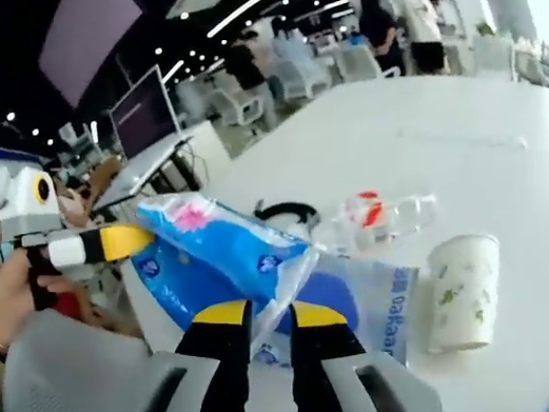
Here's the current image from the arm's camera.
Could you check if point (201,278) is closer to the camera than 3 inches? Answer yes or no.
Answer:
no
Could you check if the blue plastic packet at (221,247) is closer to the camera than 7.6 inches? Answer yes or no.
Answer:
yes
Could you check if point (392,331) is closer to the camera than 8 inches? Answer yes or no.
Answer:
yes
